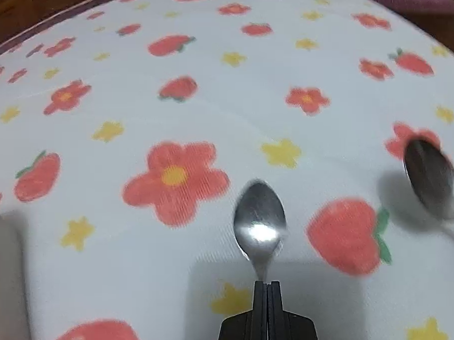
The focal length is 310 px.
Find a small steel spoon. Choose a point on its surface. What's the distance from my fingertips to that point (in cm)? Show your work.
Where the fingertips would meet: pixel (266, 294), depth ≈ 13.1 cm
Small steel spoon: pixel (260, 224), depth ≈ 16.8 cm
Ahead = object depth − fingertip depth = 16.8 − 13.1 = 3.7 cm
Right of the fingertips ≈ -0.3 cm
Down from the fingertips ≈ -2.9 cm
Distance = √(ahead² + right² + down²) = √(3.7² + (-0.3)² + (-2.9)²) = 4.7 cm
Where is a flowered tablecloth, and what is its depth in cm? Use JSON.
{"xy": [178, 105], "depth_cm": 23.7}
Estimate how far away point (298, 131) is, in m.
0.221
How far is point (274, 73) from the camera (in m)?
0.261
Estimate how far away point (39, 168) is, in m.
0.205
